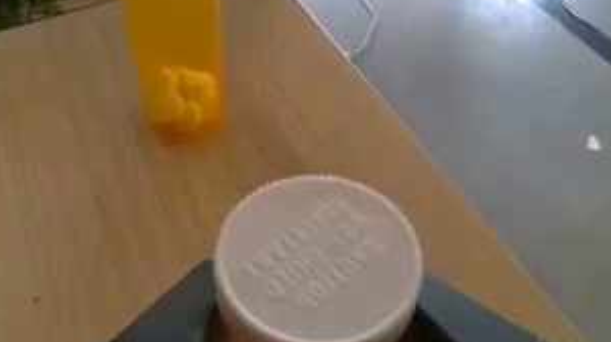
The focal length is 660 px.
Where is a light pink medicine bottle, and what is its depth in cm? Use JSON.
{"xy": [320, 251], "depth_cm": 8.2}
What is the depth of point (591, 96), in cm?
162.6
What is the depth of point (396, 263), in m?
0.08
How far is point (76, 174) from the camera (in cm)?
17.3
